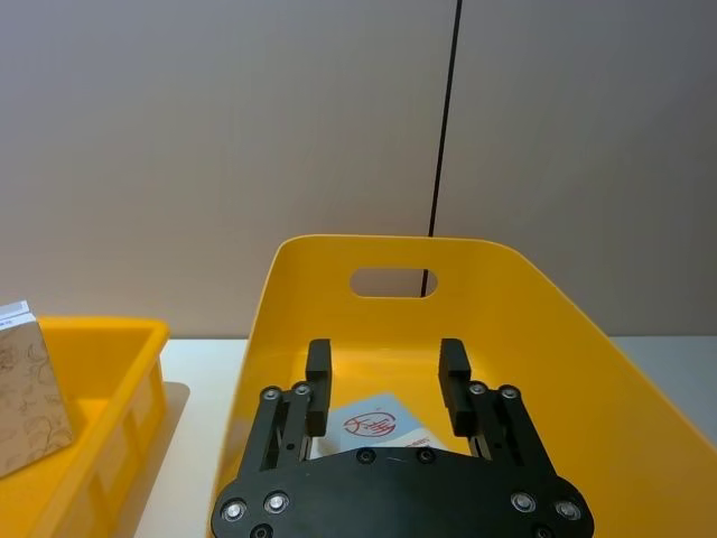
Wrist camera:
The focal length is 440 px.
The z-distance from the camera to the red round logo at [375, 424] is 0.338 m.
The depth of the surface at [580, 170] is 0.397 m.
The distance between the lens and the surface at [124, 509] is 0.269 m.
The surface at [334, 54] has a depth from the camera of 0.337 m.
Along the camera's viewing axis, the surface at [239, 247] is 0.398 m out.
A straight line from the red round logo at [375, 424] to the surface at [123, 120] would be 0.308 m long.
